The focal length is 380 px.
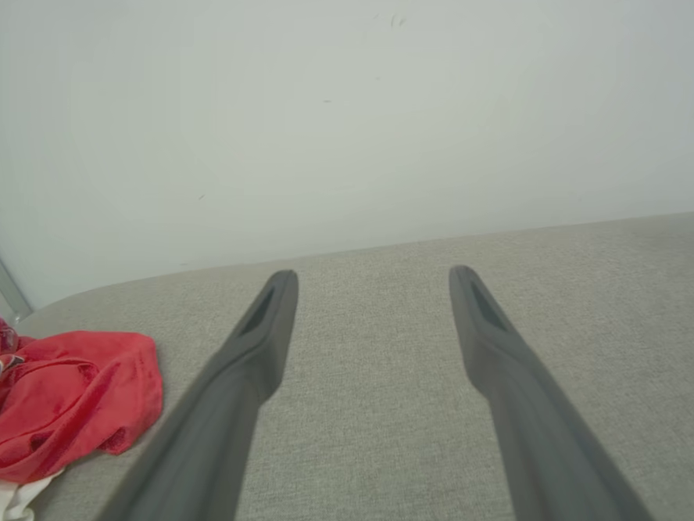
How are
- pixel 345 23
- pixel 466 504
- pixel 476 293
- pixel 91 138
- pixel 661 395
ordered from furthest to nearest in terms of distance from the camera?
pixel 91 138 → pixel 345 23 → pixel 661 395 → pixel 466 504 → pixel 476 293

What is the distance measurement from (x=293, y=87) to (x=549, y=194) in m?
0.433

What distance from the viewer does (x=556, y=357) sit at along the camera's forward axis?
0.259 meters

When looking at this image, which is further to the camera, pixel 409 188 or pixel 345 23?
pixel 409 188

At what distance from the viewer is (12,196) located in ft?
1.973

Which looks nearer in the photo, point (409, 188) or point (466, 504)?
point (466, 504)

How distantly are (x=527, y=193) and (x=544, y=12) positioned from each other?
0.258 meters

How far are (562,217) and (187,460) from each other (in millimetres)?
689

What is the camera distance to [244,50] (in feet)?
1.673

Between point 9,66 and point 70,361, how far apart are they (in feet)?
1.491

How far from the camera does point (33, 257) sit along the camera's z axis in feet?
2.140

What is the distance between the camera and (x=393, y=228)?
24.58 inches

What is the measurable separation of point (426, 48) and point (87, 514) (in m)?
0.571

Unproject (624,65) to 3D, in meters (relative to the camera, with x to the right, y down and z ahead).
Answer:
(0.408, -0.290, 0.510)

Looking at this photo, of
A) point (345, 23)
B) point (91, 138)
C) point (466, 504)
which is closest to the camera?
point (466, 504)

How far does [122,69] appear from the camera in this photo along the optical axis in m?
0.520

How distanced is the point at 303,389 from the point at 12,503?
16.9 centimetres

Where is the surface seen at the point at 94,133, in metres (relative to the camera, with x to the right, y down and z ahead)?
(-0.348, -0.176, 0.558)

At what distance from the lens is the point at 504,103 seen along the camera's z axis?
535 mm

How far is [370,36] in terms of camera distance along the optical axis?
500 millimetres

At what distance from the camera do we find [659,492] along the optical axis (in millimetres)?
176

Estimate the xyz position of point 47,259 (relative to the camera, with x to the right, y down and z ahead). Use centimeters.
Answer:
(-47.6, -0.2, 65.4)

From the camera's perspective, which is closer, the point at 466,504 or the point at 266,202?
the point at 466,504
